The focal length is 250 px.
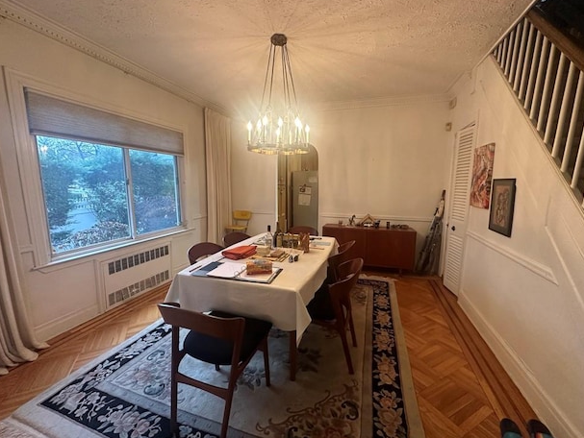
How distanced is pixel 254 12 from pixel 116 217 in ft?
8.76

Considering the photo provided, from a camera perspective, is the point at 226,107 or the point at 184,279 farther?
the point at 226,107

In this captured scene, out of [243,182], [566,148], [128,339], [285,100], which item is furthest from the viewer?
[243,182]

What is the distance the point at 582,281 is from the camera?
1.37 m

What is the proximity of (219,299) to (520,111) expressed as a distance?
110 inches

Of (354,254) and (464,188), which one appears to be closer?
(464,188)

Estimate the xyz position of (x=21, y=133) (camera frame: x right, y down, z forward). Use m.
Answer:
(-2.24, -0.71, 2.06)

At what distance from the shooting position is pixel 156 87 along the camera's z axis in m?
3.32

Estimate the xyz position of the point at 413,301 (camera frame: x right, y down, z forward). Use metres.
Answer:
(1.53, 1.04, 3.12)

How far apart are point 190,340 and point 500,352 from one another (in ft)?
8.20

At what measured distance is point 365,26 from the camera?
2103mm

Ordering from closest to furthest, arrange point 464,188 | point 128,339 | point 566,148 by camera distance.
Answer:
1. point 566,148
2. point 128,339
3. point 464,188

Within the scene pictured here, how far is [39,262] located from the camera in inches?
88.2

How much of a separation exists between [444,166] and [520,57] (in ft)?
6.48

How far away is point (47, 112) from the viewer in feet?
7.21

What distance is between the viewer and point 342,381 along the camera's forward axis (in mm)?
1838

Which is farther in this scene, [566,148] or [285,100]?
[285,100]

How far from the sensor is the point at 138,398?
1714mm

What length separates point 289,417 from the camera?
1.56 meters

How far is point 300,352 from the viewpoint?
7.08 ft

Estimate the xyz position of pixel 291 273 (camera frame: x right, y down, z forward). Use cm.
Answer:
(-1, 41, 187)

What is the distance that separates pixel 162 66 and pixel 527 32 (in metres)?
3.62

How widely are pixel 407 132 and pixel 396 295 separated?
2592 mm
